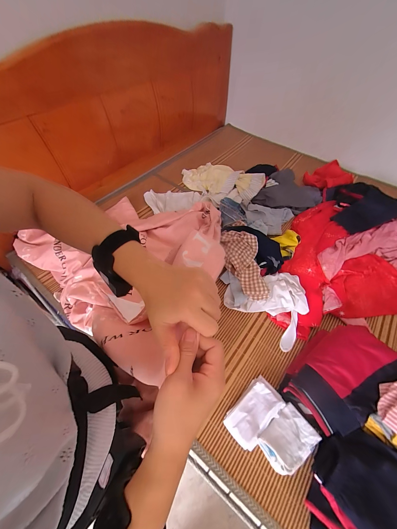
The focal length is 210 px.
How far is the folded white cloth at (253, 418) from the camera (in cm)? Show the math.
Edge pixels: (274, 389), (234, 439)
Actual size: about 19.3 cm
Size in the image = sqrt((274 - 234)^2 + (439 - 389)^2) = 64 px
Distance = focal length * actual size / size in the image = 210 * 19.3 / 64 = 63.3 cm
